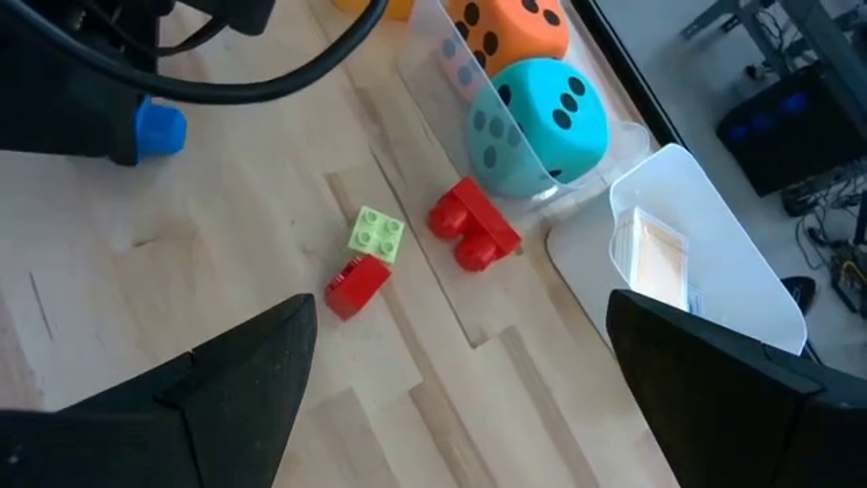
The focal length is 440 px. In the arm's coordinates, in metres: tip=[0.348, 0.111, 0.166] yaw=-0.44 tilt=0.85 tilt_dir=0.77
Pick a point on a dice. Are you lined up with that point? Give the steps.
Dice: pixel (535, 115)
Spot straight below the gripper: (336, 386)
Gap right in the image: about 0.106 m
Gap up in the image: about 0.177 m
Image right, in the arm's axes = (cos(yaw), sin(yaw)) = (cos(-0.44), sin(-0.44)) = (0.905, -0.426)
Image up, in the arm's axes = (-sin(yaw), cos(yaw)) = (0.426, 0.905)
Move = gap right * image right + gap up * image up = 0.106 * (0.905, -0.426) + 0.177 * (0.426, 0.905) = (0.171, 0.115) m
Target = tip + move = (0.348, 0.111) + (0.171, 0.115) = (0.519, 0.226) m
Length of the move = sqrt(0.171^2 + 0.115^2) = 0.206 m
Lined up (within 0.02 m)? 0.206 >= 0.02, so no
